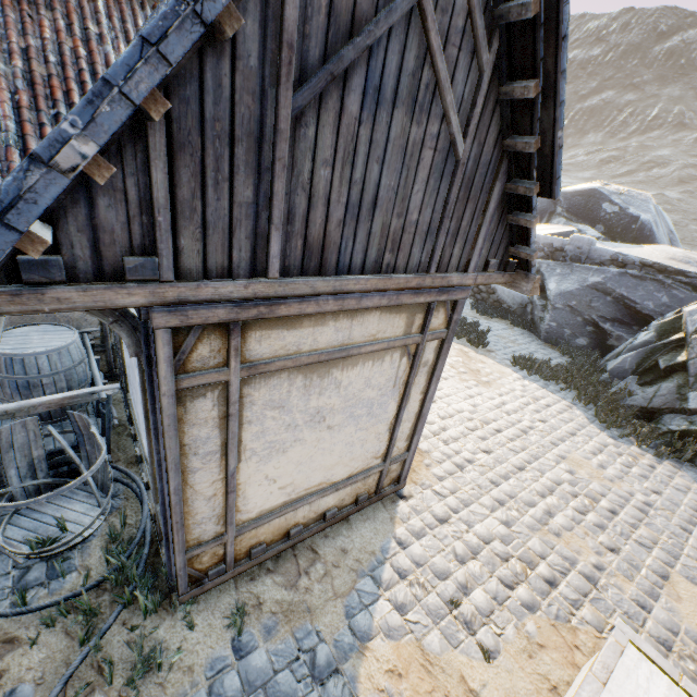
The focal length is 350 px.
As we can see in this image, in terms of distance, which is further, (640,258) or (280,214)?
(640,258)

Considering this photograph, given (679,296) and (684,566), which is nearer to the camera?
(684,566)

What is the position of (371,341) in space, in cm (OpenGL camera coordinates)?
(22, 7, -323)

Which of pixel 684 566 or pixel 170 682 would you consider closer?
pixel 170 682

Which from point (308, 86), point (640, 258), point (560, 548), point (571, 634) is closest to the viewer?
point (308, 86)

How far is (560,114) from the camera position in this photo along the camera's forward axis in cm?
268

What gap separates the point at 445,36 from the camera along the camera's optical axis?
2307mm

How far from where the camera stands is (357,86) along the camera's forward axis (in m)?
2.12

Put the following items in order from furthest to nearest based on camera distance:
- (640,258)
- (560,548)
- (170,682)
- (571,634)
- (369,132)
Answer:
(640,258), (560,548), (571,634), (170,682), (369,132)

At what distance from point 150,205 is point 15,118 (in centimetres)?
483

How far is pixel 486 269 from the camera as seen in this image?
3.76 m

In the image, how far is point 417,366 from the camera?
3.79 metres

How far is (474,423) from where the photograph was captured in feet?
22.0

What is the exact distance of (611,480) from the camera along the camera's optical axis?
5.88 m

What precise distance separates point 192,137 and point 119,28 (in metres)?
6.46

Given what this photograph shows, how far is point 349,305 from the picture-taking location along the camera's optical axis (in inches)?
110

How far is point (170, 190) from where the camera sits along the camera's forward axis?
5.93 feet

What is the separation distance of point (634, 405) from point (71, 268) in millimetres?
9985

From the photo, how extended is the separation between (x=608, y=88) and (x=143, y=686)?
97.7 metres

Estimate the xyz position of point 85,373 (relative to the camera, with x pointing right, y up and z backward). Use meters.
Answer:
(-3.76, -0.35, -4.98)

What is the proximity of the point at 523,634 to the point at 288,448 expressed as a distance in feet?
10.1

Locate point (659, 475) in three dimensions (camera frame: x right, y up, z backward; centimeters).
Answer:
(556, -227, -623)

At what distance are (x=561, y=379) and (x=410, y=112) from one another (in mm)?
8318
